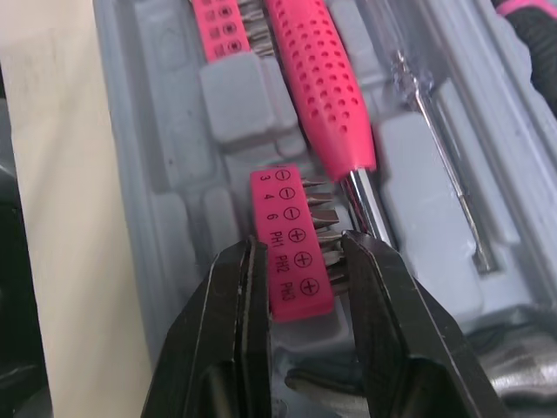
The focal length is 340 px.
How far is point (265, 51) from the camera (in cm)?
12.1
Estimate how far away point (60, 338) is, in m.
0.106
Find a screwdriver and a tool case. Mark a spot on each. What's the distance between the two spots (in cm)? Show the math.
Screwdriver: at (327, 96), depth ≈ 10.8 cm
Tool case: at (197, 124), depth ≈ 11.9 cm
Difference across the image ≈ 4.4 cm
Depth difference = 11.9 - 10.8 = 1.1 cm
Distance = √(difference across the image² + depth difference²) = √(4.4² + 1.1²) = 4.5 cm
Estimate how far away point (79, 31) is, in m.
0.137
